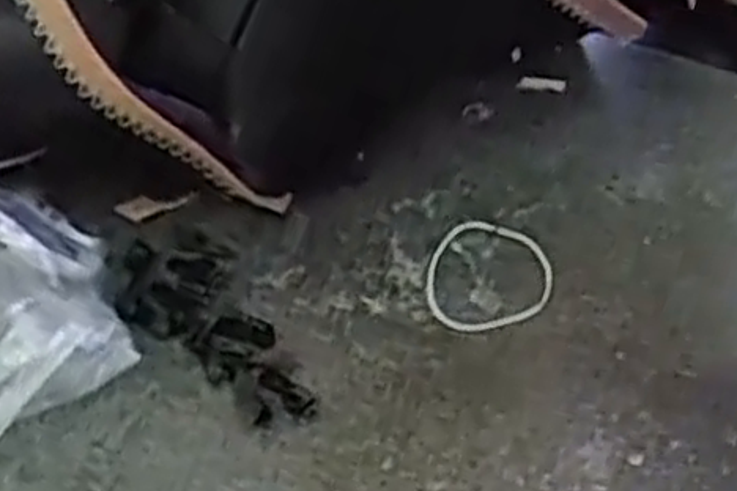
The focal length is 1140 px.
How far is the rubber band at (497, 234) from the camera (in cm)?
44.2
